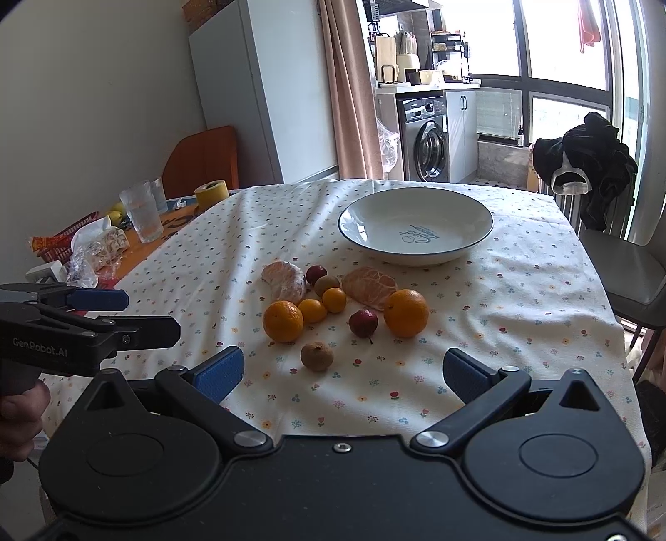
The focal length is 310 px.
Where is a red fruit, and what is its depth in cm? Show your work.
Location: (363, 322)
Edges: (358, 337), (367, 309)
Span in the image = √((367 − 358)² + (337 − 309)²) = 29 px
Real span ≈ 2.7 cm
Distance = focal length × real span / span in the image = 310 × 2.7 / 29 = 28.9 cm
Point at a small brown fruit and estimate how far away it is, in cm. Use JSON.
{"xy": [317, 356], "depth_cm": 25.4}
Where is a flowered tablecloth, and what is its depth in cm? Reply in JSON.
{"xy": [520, 300], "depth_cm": 29.2}
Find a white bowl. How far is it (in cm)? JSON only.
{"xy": [478, 217], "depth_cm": 39.8}
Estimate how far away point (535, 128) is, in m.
2.15
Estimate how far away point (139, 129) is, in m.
1.11
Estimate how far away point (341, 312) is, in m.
0.32
